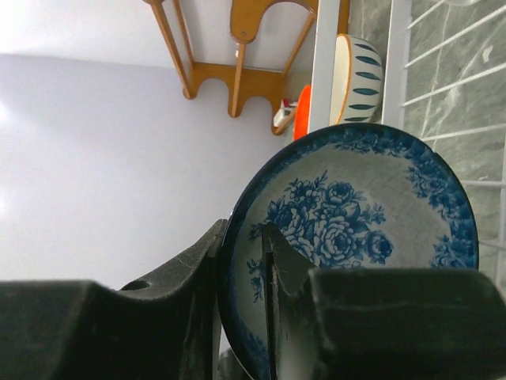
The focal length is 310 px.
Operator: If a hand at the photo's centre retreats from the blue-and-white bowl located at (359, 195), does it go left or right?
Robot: left
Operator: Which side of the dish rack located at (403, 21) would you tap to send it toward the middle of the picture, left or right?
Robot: right
